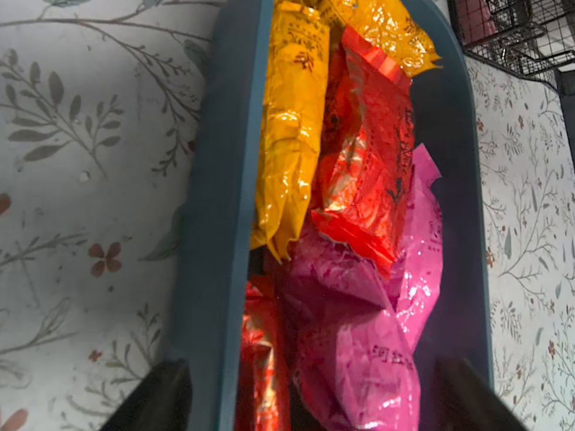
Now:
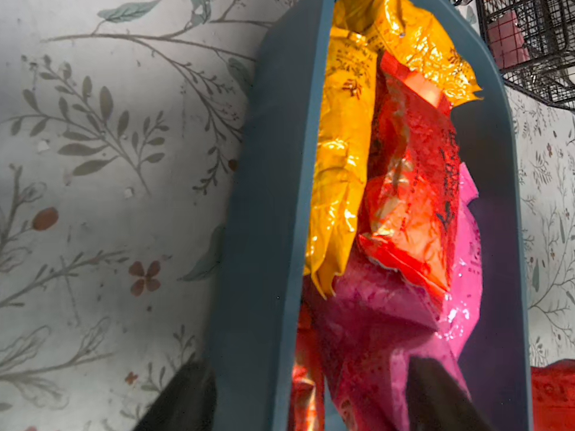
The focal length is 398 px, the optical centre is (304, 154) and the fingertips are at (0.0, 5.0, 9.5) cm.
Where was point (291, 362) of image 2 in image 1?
[239, 327]
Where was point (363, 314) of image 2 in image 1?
[318, 291]
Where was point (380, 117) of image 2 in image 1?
[337, 94]
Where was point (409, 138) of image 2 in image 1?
[364, 116]
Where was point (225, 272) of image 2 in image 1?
[186, 250]
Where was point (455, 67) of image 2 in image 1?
[411, 36]
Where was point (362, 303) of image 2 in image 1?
[318, 279]
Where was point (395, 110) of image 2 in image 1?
[352, 87]
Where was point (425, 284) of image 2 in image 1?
[374, 256]
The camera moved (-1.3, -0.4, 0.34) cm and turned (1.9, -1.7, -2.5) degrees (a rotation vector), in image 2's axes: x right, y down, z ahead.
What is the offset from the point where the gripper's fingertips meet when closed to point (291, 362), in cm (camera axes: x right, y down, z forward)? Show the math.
Match in image 1: (239, 327)
Lens distortion: small
Corrected for the turn = (239, 327) rotated by (-1.9, 1.7, 2.5) degrees = (242, 339)
Parallax in x = 242 - 291 = -49 px
Pixels from centre = 242 - 304 = -62 px
Depth = (focal length * move right - pixels from centre * move ahead) / parallax = (398 * (-1.3) - (-62) * 0.34) / (-49) = (-517.4 - (-21.08)) / (-49) = -496.32 / (-49) = 10.1 cm
Right of the camera: about -0.3 cm
Down from the camera: about 4.9 cm
Offset = (right, down, depth) - fingertips = (-0.3, 4.9, 10.1) - (0.0, 5.0, 9.5) = (-0.3, -0.1, 0.6) cm
If I closed now, would that point be between the fingertips? maybe
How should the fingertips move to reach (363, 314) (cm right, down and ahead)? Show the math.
Match in image 1: (318, 291)
Lens distortion: small
Corrected for the turn = (318, 291) rotated by (-1.9, 1.7, 2.5) degrees = (324, 307)
Parallax in x = 324 - 363 = -39 px
Pixels from centre = 324 - 304 = 20 px
Depth = (focal length * move right - pixels from centre * move ahead) / parallax = (398 * (-1.3) - 20 * 0.34) / (-39) = (-517.4 - 6.8) / (-39) = -524.2 / (-39) = 13.4 cm
Right of the camera: about 2.0 cm
Down from the camera: about 5.1 cm
Offset = (right, down, depth) - fingertips = (2.0, 5.1, 13.4) - (0.0, 5.0, 9.5) = (2.0, 0.1, 3.9) cm
If I closed now, would that point be between the fingertips? no
